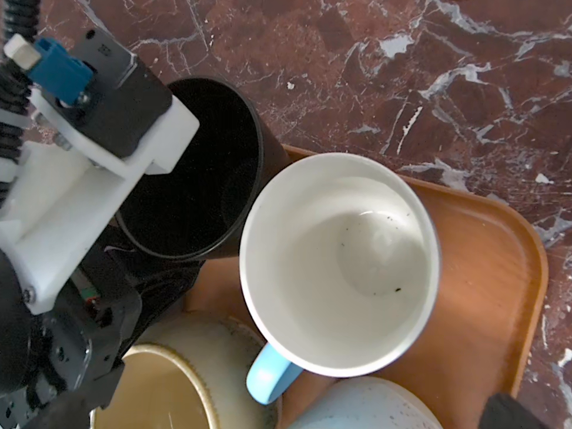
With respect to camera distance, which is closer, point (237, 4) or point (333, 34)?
point (333, 34)

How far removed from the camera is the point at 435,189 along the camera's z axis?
0.24 metres

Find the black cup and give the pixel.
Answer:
(206, 170)

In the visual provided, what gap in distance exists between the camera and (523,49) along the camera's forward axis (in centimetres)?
23.4

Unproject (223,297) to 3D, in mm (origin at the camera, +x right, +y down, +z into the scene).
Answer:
(-48, 57, 303)

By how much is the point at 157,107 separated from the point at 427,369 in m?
0.20

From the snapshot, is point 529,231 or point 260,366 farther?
point 529,231

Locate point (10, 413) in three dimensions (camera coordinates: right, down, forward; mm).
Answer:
(-118, 79, 174)

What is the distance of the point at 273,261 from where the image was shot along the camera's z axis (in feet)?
0.66

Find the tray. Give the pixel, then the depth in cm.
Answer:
[505,256], 23.0 cm

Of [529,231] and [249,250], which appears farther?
[529,231]

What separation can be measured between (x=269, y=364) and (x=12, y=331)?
0.10m

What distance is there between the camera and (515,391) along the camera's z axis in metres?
0.22

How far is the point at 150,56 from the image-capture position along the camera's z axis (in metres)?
0.35

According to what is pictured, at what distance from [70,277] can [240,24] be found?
0.24m

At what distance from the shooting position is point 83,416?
9.6 centimetres

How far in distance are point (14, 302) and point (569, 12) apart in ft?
1.01

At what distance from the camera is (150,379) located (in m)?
0.24

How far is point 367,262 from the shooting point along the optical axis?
0.25m
